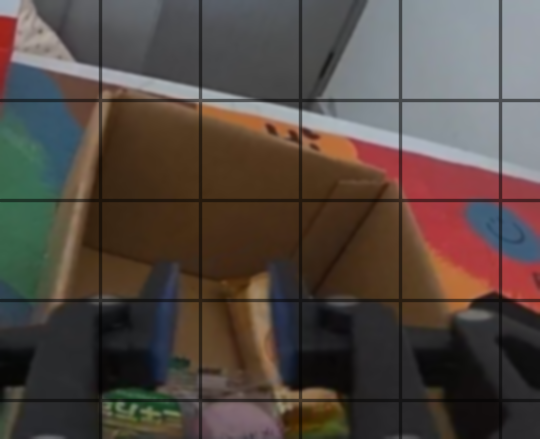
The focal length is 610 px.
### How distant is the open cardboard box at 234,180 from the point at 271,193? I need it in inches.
around 0.8 inches

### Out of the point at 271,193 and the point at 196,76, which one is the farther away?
the point at 196,76

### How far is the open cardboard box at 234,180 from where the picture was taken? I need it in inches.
around 11.8 inches

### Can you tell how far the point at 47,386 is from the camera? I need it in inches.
around 3.0 inches

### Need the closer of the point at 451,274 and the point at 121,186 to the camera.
the point at 121,186

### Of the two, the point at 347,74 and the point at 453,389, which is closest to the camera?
the point at 453,389

